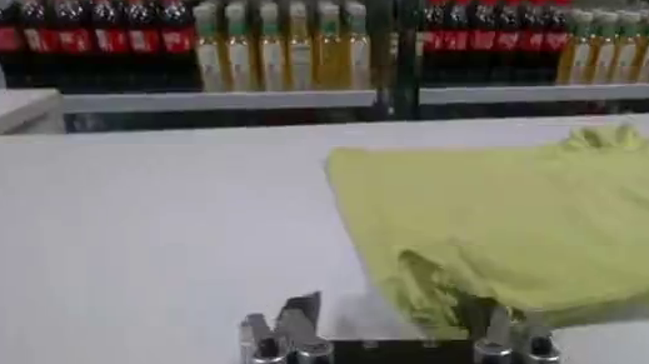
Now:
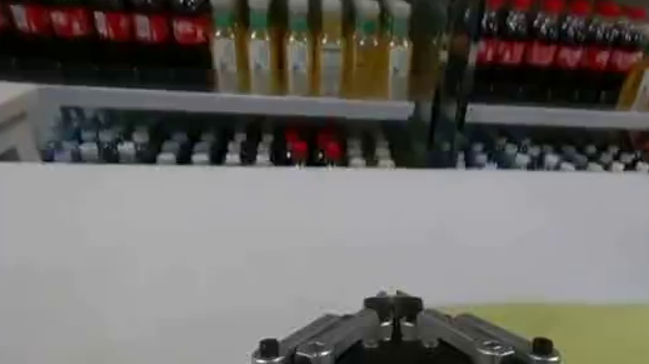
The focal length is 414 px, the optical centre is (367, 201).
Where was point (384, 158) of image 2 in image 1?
hidden
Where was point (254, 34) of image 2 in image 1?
[233, 40]
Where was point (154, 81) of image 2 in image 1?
[150, 87]
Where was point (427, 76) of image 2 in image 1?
[385, 68]
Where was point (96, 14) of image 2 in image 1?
[98, 32]
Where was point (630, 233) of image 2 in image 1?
[511, 151]
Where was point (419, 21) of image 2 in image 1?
[373, 19]
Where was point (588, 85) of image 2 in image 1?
[528, 65]
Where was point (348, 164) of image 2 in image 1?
hidden
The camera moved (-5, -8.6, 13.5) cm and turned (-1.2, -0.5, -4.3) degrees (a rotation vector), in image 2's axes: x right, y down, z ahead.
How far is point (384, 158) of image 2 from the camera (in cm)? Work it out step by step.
In image 1: hidden, so can't triangulate
Depth ~ 102.3 cm
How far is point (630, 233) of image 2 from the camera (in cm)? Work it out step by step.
In image 1: (511, 151)
Lens distortion: small
Without the rotation = (511, 151) rotated by (1.2, 0.5, 4.3) degrees = (519, 153)
Shift in x = 519 - 630 = -111 px
Pixels from centre = 519 - 367 = 152 px
Depth = (focal length * move right - pixels from centre * move ahead) / shift = (414 * (-5) - 152 * 13.5) / (-111) = (-2070 - 2052) / (-111) = -4122 / (-111) = 37.1 cm
